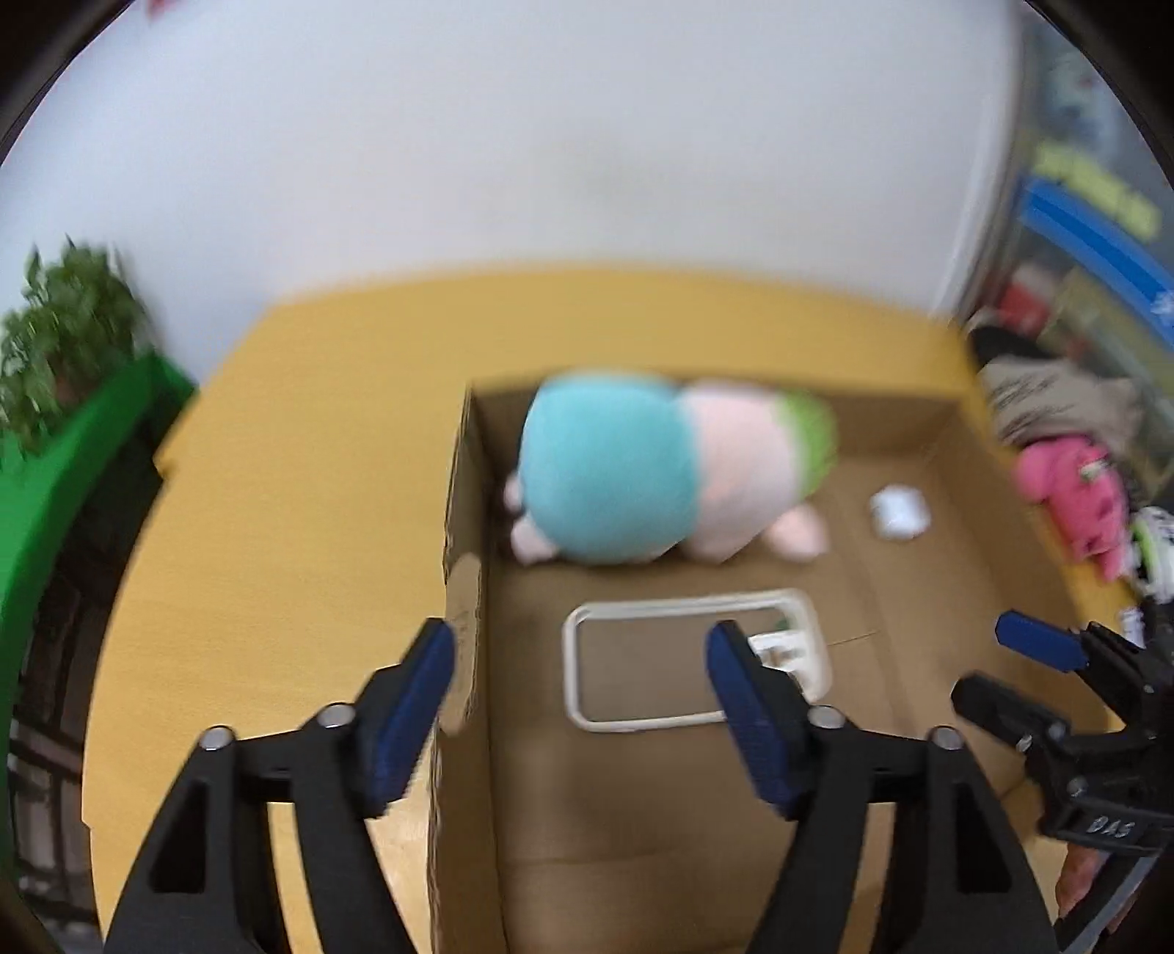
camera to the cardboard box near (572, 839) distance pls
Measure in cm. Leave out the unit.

18.2

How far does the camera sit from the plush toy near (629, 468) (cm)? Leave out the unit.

23.1

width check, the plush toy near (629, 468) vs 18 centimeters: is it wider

No

